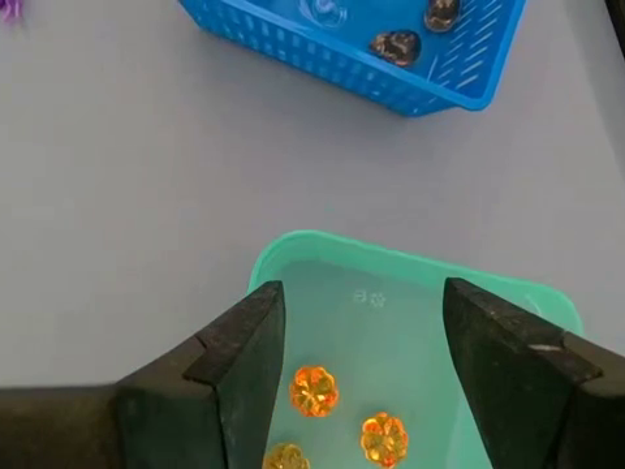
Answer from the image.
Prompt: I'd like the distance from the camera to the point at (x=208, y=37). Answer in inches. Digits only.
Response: 8.5

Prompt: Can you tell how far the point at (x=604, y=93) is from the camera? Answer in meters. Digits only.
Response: 0.237

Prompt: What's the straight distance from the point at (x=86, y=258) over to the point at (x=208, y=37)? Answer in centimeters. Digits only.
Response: 12.5

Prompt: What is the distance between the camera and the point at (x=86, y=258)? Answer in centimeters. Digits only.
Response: 20.2

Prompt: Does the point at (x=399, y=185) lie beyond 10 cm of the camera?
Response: yes

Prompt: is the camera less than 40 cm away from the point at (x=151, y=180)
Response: yes

